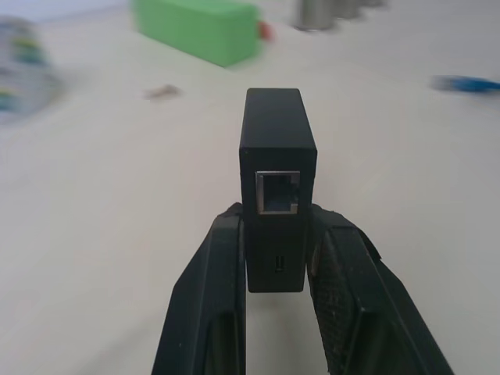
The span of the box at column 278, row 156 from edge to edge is 0.7in.
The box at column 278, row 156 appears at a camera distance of 3.1in.
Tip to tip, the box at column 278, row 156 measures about 2.8in.
